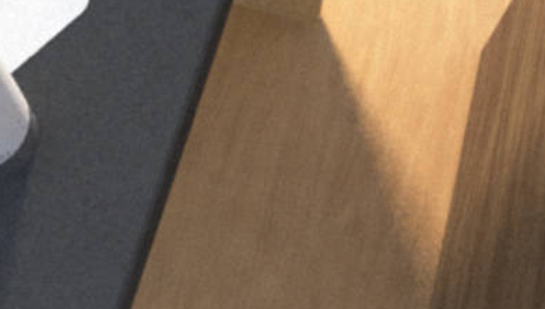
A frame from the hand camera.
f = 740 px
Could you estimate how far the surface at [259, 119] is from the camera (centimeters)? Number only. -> 116
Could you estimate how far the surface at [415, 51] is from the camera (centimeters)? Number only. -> 122
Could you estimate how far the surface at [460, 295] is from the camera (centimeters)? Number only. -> 89
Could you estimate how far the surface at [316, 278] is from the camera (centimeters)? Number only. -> 106
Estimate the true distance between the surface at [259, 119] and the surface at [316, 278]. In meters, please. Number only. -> 0.26
